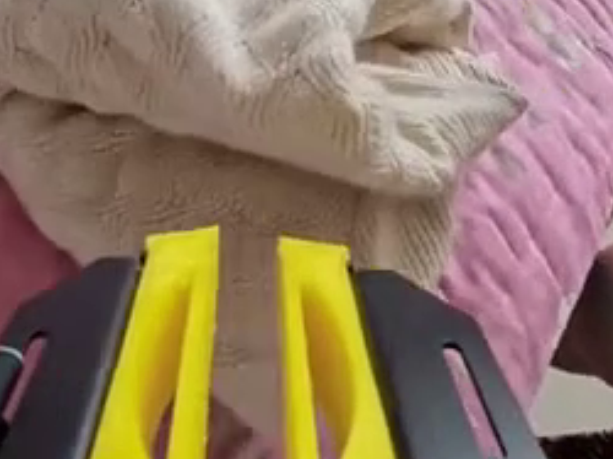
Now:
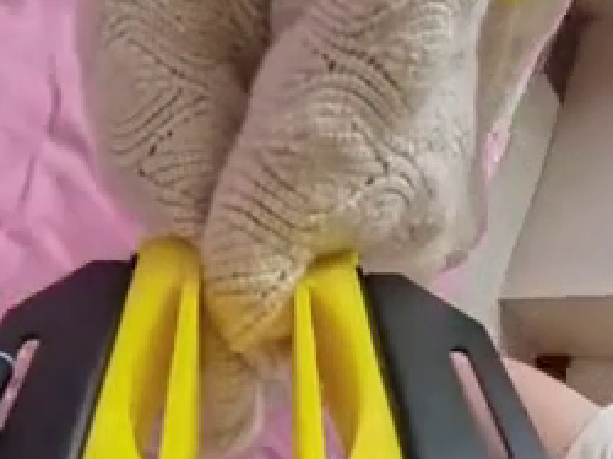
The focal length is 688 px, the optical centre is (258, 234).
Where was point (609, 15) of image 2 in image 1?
out of view
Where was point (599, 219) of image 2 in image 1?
out of view
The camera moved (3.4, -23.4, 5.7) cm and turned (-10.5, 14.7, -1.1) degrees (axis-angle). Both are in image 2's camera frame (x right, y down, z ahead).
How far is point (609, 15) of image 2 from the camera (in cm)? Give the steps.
In image 1: out of view, so can't triangulate
Estimated depth: about 208.6 cm
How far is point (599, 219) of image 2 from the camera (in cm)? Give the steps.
In image 1: out of view, so can't triangulate
Estimated depth: about 160.2 cm
